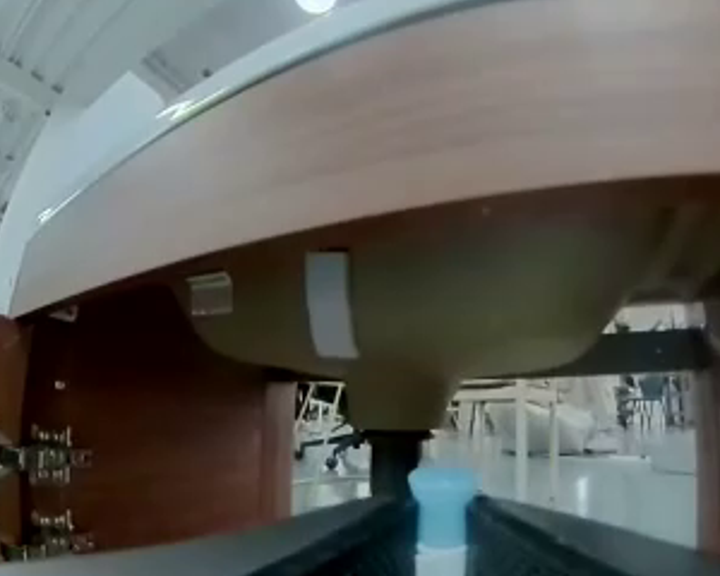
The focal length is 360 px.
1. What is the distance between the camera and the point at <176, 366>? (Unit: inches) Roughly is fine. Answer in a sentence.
Seen from the camera, the point at <176, 366> lies at a depth of 15 inches.
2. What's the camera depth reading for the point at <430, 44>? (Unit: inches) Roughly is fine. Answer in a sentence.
The estimated depth of the point at <430, 44> from the camera is 4 inches.
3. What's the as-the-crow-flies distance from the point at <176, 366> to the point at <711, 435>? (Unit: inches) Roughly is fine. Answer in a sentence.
The straight-line distance between the point at <176, 366> and the point at <711, 435> is 22 inches.
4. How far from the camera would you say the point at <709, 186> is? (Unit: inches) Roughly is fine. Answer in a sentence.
Looking through the camera, the point at <709, 186> is about 2 inches away.
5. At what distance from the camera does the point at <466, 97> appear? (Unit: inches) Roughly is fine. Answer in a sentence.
The estimated depth of the point at <466, 97> from the camera is 3 inches.
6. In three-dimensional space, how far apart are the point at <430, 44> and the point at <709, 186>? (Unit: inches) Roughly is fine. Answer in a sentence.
Going straight from the point at <430, 44> to the point at <709, 186> covers 3 inches.
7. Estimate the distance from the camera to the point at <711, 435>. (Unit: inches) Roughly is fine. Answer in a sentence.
The point at <711, 435> sits 9 inches from the camera.
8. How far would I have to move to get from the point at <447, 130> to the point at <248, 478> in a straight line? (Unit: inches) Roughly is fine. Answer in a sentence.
The Euclidean distance from the point at <447, 130> to the point at <248, 478> measures 19 inches.
